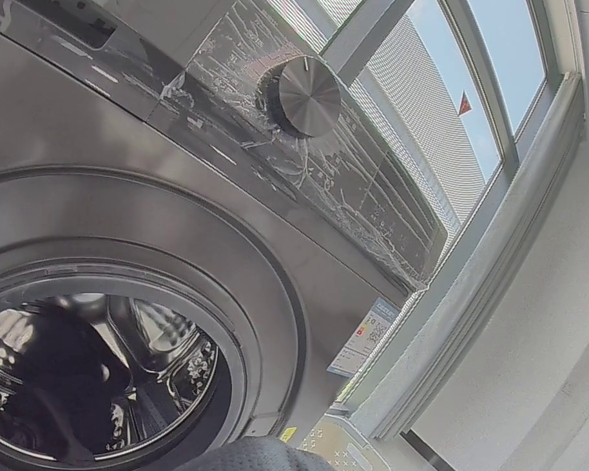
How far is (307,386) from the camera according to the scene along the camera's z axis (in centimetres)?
38.0

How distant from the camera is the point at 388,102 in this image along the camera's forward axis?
4.283 feet

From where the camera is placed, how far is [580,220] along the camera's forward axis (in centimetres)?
205.3

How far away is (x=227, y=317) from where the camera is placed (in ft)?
0.953

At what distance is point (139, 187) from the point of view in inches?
8.42

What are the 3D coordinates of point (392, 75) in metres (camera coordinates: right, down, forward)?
(0.381, -0.635, 1.257)

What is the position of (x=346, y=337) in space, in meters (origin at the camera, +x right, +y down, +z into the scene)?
(0.062, 0.119, 0.382)

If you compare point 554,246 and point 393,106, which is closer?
point 393,106

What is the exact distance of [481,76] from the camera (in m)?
1.556

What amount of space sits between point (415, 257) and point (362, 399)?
1.826 meters

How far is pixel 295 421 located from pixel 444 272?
185.0cm

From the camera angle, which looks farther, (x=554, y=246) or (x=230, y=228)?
(x=554, y=246)

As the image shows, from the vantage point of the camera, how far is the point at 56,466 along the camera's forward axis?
287 mm

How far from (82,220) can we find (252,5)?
18.6cm

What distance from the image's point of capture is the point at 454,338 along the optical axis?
1.881m

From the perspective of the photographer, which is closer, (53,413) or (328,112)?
(328,112)

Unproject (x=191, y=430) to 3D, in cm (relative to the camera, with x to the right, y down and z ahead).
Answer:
(-13.1, 24.3, 36.5)

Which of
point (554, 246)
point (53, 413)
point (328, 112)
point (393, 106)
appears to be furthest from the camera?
point (554, 246)

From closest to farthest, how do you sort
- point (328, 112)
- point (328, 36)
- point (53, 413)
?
point (328, 112) < point (53, 413) < point (328, 36)

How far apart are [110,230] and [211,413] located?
261mm

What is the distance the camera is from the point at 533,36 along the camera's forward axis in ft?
5.592

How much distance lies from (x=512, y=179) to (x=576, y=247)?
2.468 feet

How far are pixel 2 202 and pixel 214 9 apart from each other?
18.0 cm
